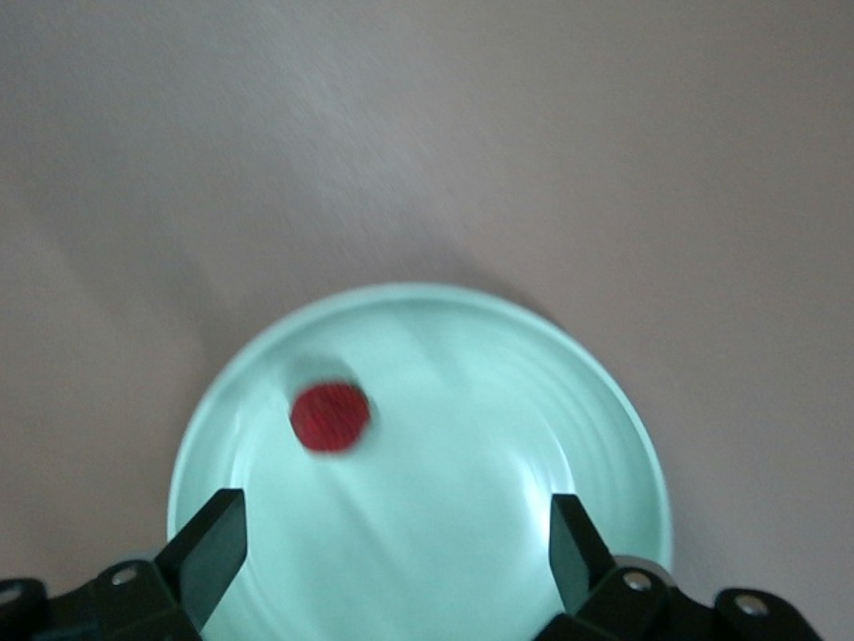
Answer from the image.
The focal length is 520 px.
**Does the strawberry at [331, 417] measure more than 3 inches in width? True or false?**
false

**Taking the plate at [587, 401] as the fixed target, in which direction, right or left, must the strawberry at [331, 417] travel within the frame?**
right

